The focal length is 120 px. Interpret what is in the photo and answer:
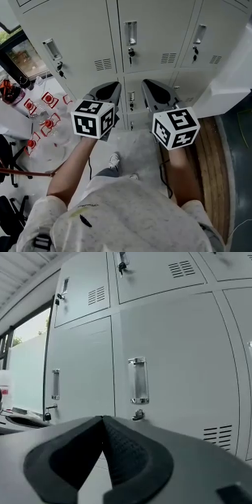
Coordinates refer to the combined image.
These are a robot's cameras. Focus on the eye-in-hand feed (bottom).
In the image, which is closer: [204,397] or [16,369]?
[204,397]

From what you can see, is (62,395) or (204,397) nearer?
(204,397)

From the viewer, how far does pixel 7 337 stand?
2069 millimetres

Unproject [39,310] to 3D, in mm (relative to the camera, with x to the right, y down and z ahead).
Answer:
(-1522, -1181, 1632)

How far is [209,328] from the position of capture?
25.2cm

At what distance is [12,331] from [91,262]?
3045mm

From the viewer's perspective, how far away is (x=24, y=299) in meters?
1.368

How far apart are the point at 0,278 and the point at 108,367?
8.370ft

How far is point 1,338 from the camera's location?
86.73 inches

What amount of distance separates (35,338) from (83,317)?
1.894 m

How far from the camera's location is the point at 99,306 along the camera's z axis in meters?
0.349

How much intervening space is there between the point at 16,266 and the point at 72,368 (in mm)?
2147

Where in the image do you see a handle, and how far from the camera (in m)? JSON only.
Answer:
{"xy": [139, 381], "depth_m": 0.299}

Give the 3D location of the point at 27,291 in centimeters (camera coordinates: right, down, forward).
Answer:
(-158.3, -137.0, 127.1)

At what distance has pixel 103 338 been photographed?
33.7cm

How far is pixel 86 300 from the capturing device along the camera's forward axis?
36.7 centimetres

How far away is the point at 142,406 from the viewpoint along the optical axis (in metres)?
0.294

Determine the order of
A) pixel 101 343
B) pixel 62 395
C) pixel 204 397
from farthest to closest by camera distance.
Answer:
pixel 62 395 → pixel 101 343 → pixel 204 397
